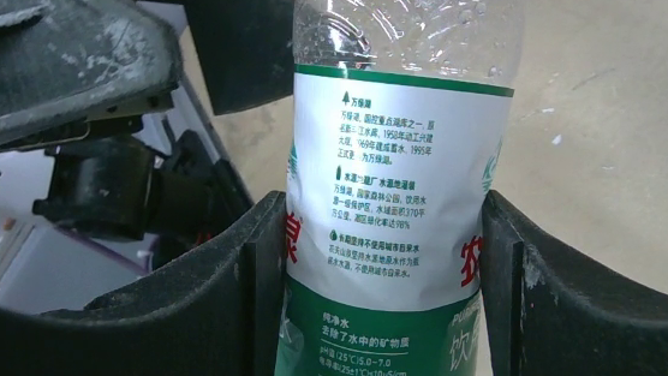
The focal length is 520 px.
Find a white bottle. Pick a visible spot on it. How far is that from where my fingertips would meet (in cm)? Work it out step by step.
Where the fingertips would meet: at (385, 200), depth ≈ 15.0 cm
White bottle: at (407, 29), depth ≈ 11.8 cm
Forward = object depth - fingertip depth = 11.8 - 15.0 = -3.2 cm
Right of the fingertips ≈ 0.5 cm
Down from the fingertips ≈ -4.2 cm
Total distance = √(forward² + right² + down²) = √((-3.2)² + 0.5² + (-4.2)²) = 5.3 cm
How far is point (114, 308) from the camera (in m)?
0.068
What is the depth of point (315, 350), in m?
0.121
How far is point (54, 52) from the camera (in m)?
0.108
